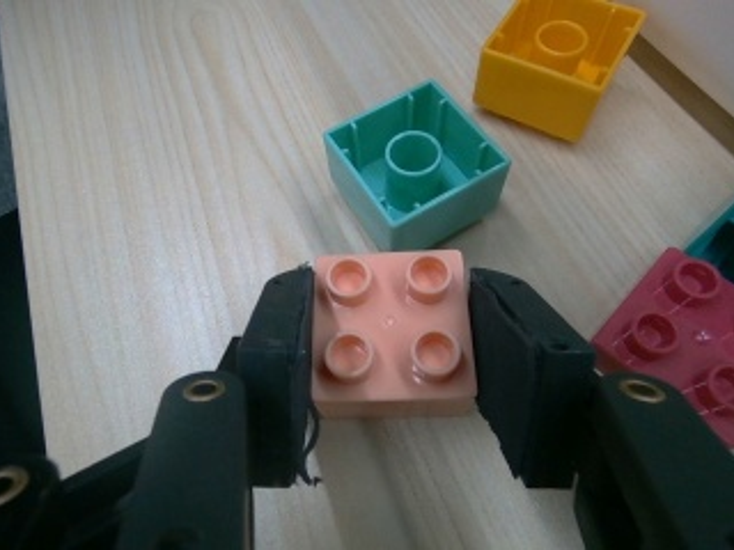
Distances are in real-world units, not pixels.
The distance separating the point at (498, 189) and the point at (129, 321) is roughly 9.7 centimeters.
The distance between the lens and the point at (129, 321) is 12.4 centimeters.
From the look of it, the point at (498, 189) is 11.9 centimeters from the camera.
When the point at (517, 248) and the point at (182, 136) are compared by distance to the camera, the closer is the point at (517, 248).
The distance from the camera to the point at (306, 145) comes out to 14.6 centimeters.
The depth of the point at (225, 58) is 16.5 centimeters.
